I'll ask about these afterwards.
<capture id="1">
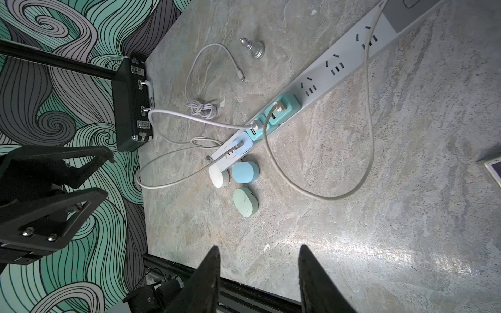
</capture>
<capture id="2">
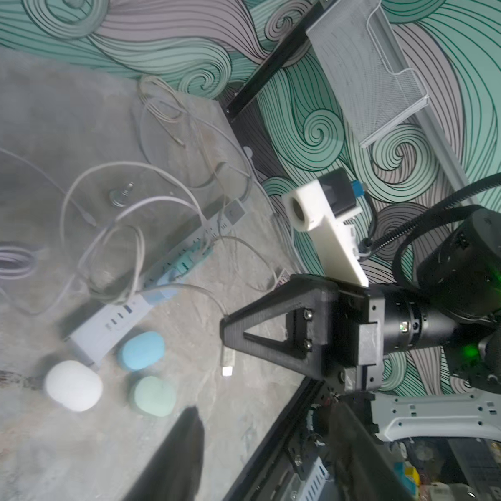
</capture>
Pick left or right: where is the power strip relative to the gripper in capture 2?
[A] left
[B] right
A
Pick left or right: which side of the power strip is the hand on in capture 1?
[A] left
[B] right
A
